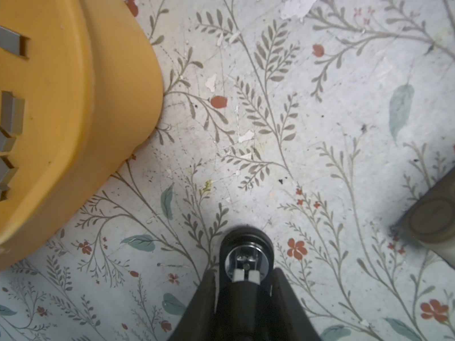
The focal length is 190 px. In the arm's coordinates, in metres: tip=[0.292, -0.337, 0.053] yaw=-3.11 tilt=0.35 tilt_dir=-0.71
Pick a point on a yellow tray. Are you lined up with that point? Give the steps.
Yellow tray: at (87, 83)
Where the gripper would land: (250, 252)
Gap right in the picture: about -0.043 m
Gap up in the picture: about 0.082 m
Picture right, in the arm's axes = (cos(yaw), sin(yaw)) = (cos(-3.11), sin(-3.11)) = (-1.000, -0.032)
Picture up, in the arm's axes = (-sin(yaw), cos(yaw)) = (0.032, -1.000)
Move = gap right * picture right + gap up * picture up = -0.043 * (-1.000, -0.032) + 0.082 * (0.032, -1.000) = (0.046, -0.081) m
New position = tip + move = (0.292, -0.337) + (0.046, -0.081) = (0.338, -0.418) m
Distance to move = sqrt(0.046^2 + (-0.081)^2) = 0.093 m
Lined up (within 0.02 m)? 0.093 >= 0.02, so no
